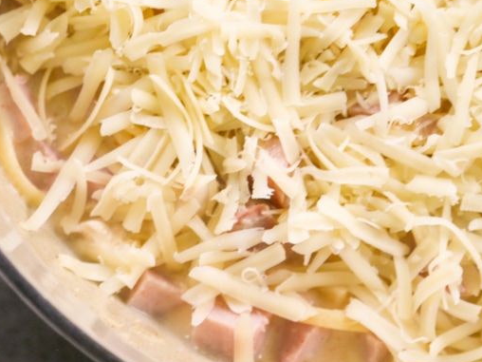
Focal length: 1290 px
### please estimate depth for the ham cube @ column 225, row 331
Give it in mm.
322 mm

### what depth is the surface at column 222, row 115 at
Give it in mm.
330 mm

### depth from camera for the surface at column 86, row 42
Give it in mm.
335 mm

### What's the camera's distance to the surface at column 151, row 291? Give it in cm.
32.6 cm

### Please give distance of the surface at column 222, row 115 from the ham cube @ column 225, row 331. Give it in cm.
5.4 cm

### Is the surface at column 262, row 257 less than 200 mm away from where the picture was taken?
no

